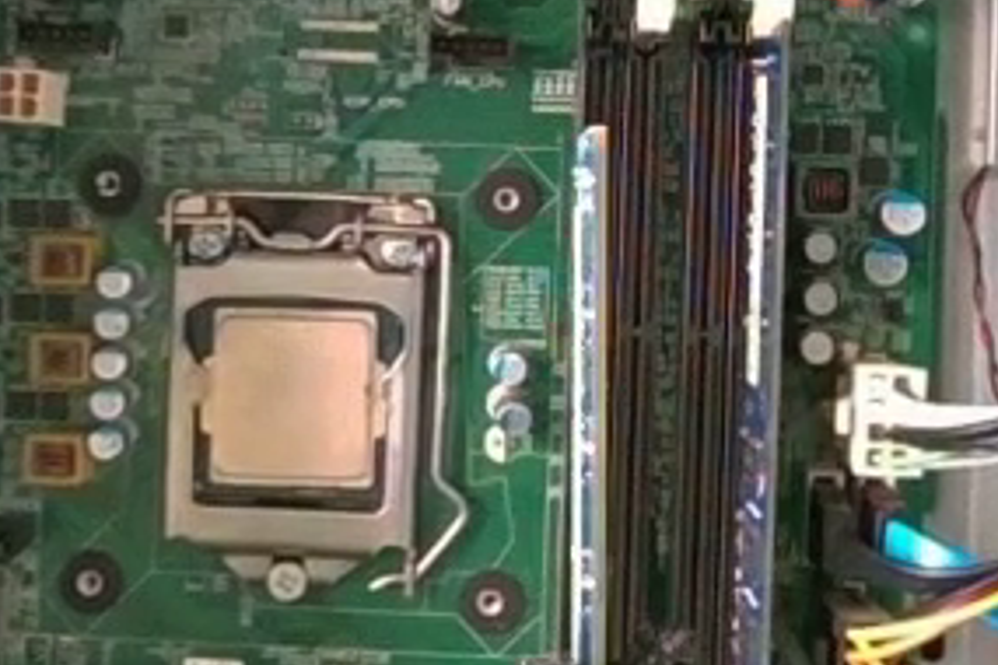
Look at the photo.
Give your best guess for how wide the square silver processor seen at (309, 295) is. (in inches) about 2 in
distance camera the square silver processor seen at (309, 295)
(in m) about 0.26 m
